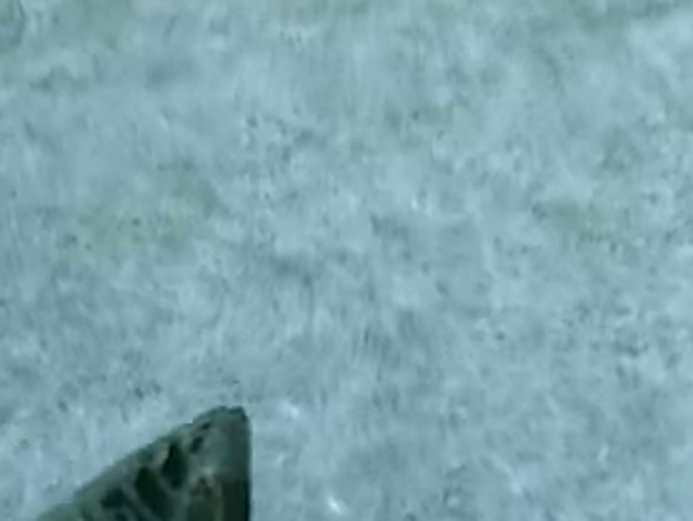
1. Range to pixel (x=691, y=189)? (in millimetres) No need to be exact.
187 millimetres
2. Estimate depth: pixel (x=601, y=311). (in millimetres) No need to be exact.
180 millimetres
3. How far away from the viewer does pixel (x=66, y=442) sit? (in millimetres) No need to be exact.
175 millimetres
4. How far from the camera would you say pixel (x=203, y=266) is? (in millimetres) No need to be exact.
184 millimetres
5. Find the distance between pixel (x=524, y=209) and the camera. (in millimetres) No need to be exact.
186 millimetres
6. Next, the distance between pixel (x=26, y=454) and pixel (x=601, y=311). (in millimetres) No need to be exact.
93 millimetres
